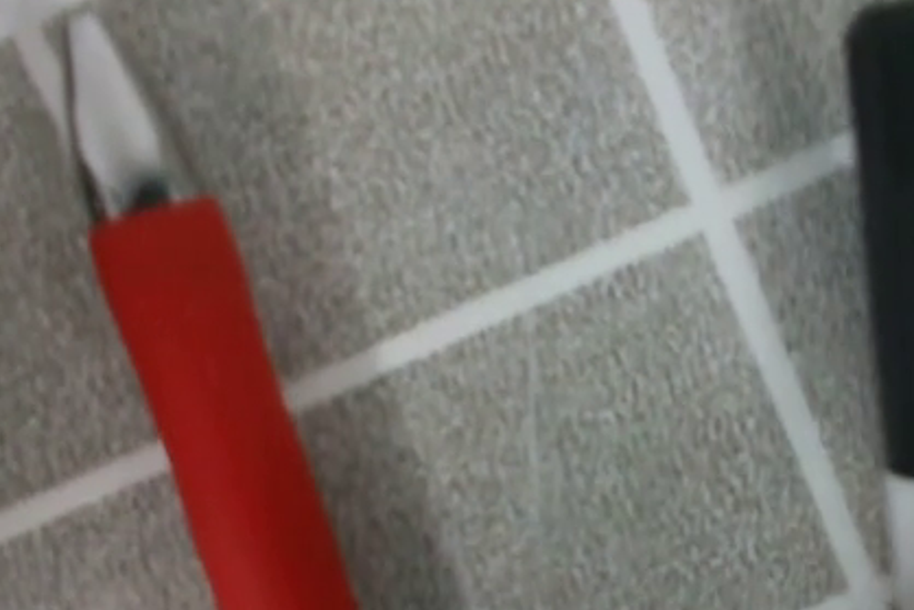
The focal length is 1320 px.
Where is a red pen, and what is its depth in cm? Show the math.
Position in the image: (167, 254)
Edge pixels: (193, 537), (316, 491)
Apparent size = sqrt((316 - 193)^2 + (537 - 491)^2) = 131 px
Real size: about 1.1 cm
Distance from the camera = focal length * real size / apparent size = 1320 * 1.1 / 131 = 11.1 cm
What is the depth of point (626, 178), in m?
0.118
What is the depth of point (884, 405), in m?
0.118
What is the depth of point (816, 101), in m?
0.117
